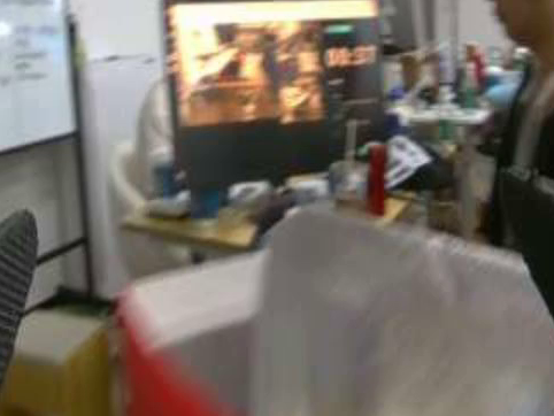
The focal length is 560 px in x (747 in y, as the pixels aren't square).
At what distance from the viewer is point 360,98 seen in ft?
5.007

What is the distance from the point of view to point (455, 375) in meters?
0.394

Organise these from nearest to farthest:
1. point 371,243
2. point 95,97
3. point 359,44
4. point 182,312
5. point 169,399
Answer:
point 169,399 → point 182,312 → point 371,243 → point 359,44 → point 95,97

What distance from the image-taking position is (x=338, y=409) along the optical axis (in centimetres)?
43.0

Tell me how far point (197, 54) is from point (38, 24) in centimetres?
154.2

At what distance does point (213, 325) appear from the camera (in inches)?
13.97

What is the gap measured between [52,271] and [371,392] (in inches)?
111.15

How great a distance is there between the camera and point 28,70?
98.18 inches

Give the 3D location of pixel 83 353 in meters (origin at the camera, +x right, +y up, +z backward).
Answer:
(-0.624, -0.352, -1.765)

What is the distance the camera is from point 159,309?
33.3cm

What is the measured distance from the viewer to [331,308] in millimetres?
427

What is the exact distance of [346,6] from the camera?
149.2 centimetres

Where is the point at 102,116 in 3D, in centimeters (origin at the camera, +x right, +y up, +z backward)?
(-91.7, 36.0, -285.0)

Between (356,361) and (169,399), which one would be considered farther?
(356,361)

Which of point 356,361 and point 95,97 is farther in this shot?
point 95,97

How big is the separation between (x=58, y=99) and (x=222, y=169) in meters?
1.605

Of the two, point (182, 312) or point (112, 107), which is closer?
point (182, 312)

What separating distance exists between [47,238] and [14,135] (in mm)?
577

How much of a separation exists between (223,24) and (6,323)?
1.321m

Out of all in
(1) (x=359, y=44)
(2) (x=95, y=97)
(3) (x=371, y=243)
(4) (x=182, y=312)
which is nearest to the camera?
(4) (x=182, y=312)

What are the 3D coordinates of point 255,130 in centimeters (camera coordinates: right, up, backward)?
(-5.6, 15.1, -143.9)

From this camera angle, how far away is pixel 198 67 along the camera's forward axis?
4.474ft

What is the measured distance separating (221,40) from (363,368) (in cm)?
104.9
